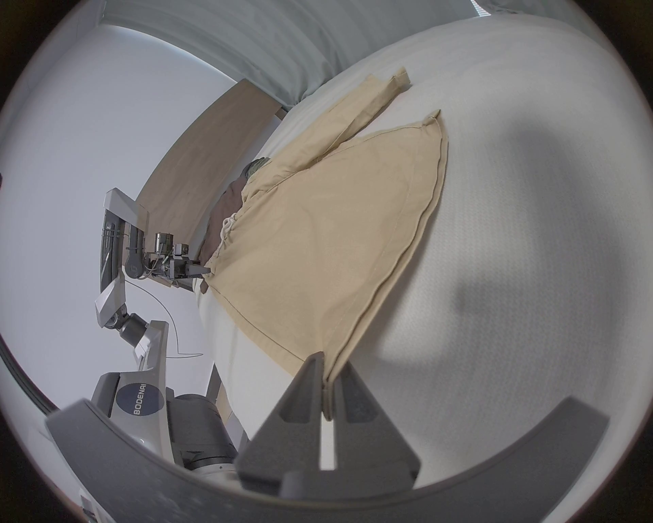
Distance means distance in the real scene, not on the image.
Measure the straight-line distance from point <324, 180> to point <207, 293>. No need to be exact. Use a full sentence.
Point <324, 180> and point <207, 293> are 48 centimetres apart.
Okay, how far behind point <397, 372> does point <324, 180> sit? No need to be exact. Use a full sentence.
The distance from the camera to point <324, 180> exceeds that to point <397, 372> by 12 centimetres.
Distance of point <307, 288> from the lens? No need to be exact. Use a full sentence.
Measured from the camera, point <307, 288> is 15 centimetres away.
